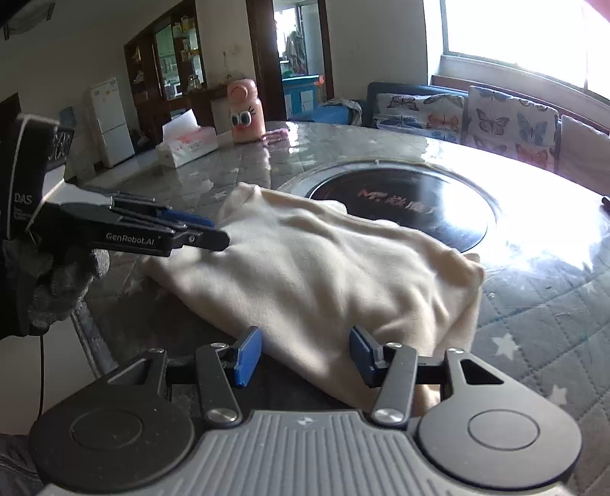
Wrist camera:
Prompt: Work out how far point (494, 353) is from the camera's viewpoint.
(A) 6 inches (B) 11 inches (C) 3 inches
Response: (A) 6 inches

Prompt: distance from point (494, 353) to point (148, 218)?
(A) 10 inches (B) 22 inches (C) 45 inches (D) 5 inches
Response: (A) 10 inches

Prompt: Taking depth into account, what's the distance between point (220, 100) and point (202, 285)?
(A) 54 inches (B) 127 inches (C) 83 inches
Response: (B) 127 inches

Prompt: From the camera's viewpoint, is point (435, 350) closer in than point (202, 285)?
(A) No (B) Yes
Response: (B) Yes

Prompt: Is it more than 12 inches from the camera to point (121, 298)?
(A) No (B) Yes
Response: (A) No

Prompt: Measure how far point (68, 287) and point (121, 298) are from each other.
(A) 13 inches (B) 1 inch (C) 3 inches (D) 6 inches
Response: (C) 3 inches

